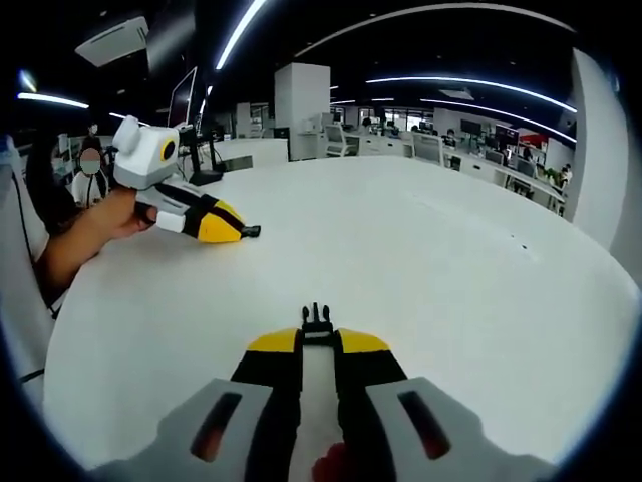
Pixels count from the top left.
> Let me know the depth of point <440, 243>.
8.8 inches
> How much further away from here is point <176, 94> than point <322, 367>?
20.2 inches
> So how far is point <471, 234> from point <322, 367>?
10.3 inches
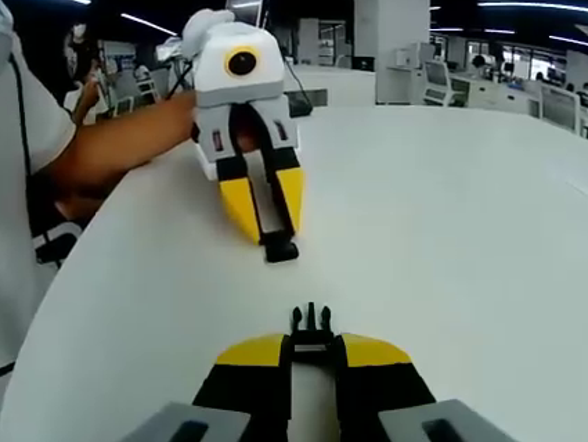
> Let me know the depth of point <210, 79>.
8.3 inches
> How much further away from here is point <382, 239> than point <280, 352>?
4.0 inches
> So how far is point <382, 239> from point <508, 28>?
213.0 inches
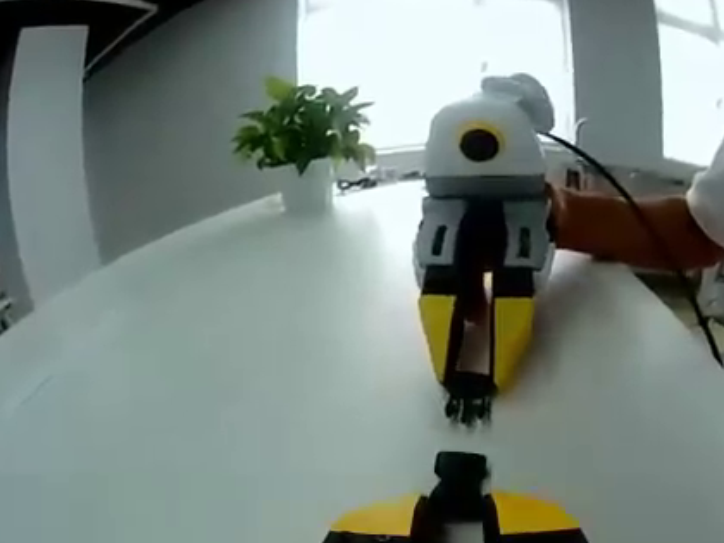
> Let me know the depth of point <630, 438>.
4.7 inches
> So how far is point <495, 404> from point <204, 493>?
6.0 inches
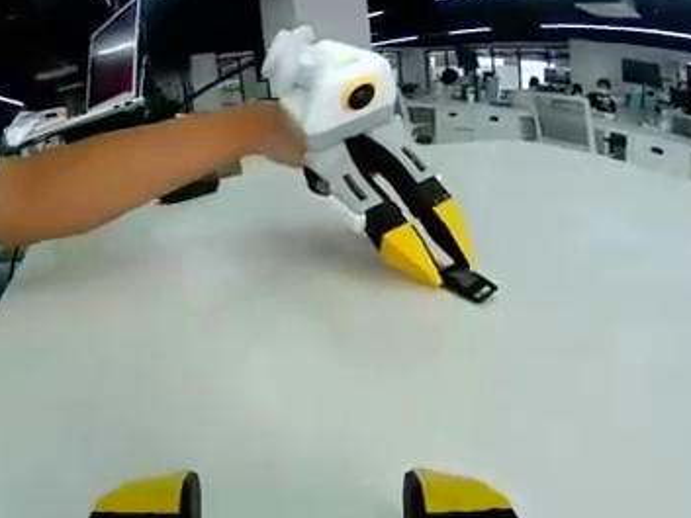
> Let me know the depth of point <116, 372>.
8.0 inches
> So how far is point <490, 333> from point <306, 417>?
4.5 inches
